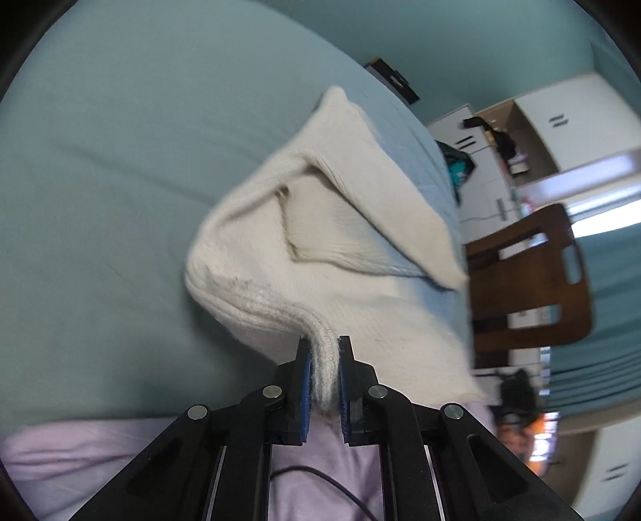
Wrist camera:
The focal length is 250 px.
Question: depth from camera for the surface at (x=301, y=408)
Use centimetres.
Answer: 7.9 cm

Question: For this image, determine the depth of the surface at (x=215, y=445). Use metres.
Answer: 0.066 m

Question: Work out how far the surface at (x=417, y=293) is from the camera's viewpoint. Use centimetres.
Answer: 53.7 cm

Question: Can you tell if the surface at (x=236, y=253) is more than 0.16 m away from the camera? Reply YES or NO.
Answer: YES

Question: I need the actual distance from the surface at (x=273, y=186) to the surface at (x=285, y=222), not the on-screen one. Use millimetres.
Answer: 53 mm

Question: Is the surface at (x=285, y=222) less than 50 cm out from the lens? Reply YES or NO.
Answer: YES

